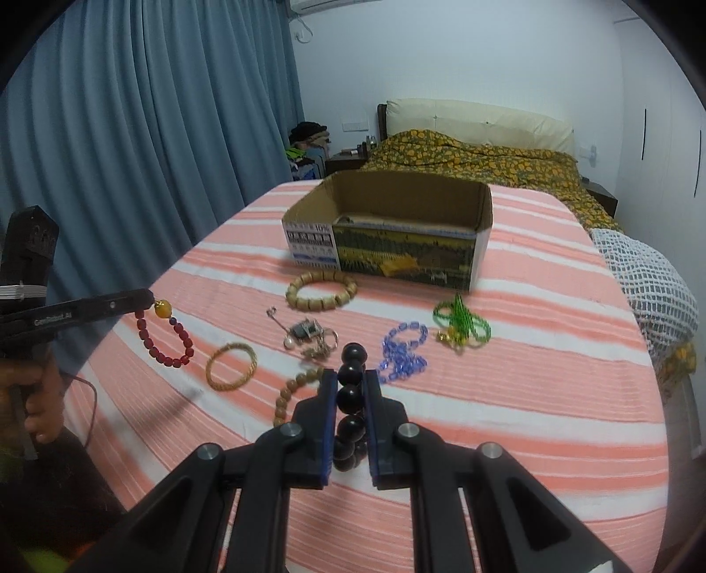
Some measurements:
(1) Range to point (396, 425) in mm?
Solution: 76 mm.
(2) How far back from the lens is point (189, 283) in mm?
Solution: 447 mm.
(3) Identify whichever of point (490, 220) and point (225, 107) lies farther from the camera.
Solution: Point (225, 107).
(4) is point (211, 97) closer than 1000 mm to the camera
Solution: No.
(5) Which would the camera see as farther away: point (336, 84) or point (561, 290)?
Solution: Point (336, 84).
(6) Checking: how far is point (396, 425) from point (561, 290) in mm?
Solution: 376 mm.
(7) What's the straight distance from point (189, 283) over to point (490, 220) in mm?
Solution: 507 mm.
